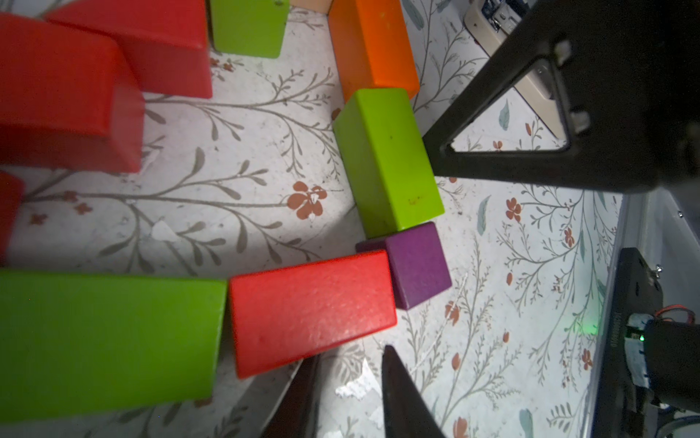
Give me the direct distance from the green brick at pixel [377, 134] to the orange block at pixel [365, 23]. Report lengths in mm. Approx. 52 mm.
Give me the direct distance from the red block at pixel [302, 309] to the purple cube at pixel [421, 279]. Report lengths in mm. Approx. 52 mm.
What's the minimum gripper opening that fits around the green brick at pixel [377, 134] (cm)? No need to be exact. Approx. 4 cm.
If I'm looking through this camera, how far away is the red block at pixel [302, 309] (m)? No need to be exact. Approx. 0.08 m.
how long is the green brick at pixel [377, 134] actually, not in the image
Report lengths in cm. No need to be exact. Approx. 6 cm.
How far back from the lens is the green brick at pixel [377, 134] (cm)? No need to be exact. Approx. 11 cm.
